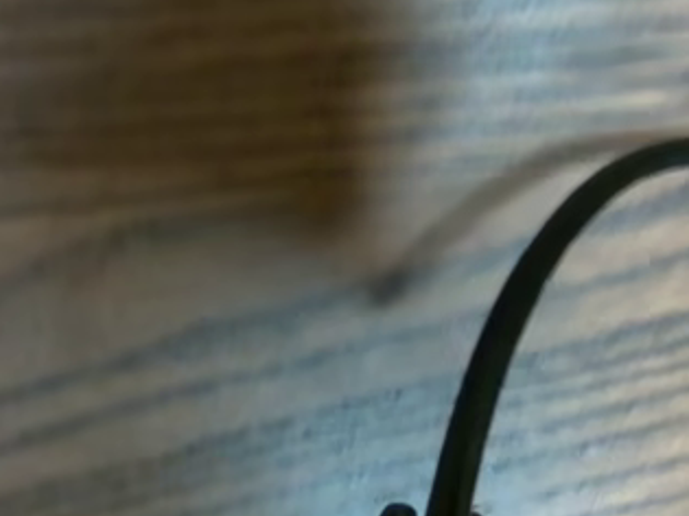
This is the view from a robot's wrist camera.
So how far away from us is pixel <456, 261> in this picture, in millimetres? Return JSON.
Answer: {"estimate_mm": 116}
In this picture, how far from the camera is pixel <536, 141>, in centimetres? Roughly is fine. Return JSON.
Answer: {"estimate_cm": 11}
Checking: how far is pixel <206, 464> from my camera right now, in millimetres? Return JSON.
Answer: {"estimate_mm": 129}
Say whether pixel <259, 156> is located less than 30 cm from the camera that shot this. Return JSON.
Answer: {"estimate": true}
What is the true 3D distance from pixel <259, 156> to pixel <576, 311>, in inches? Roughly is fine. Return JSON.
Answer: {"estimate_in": 2}
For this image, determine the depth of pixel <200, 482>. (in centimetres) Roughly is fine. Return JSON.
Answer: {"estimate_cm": 13}
